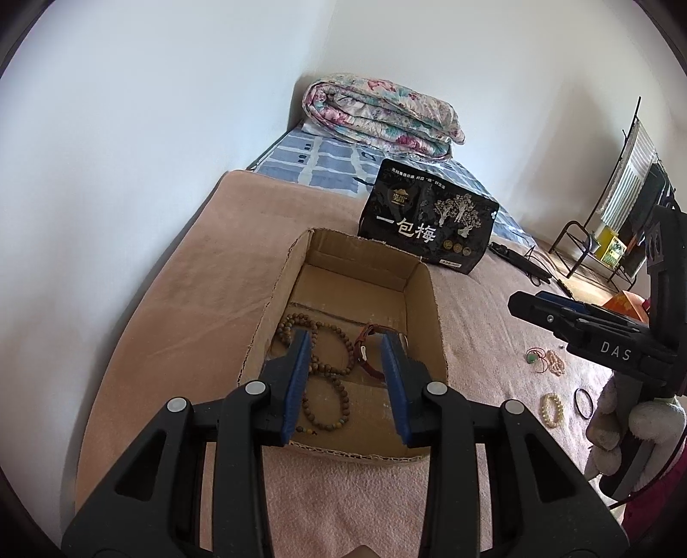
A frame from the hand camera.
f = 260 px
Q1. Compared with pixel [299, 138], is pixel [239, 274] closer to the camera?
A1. yes

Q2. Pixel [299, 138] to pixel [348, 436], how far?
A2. 101 centimetres

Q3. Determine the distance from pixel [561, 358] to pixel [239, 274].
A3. 58 centimetres

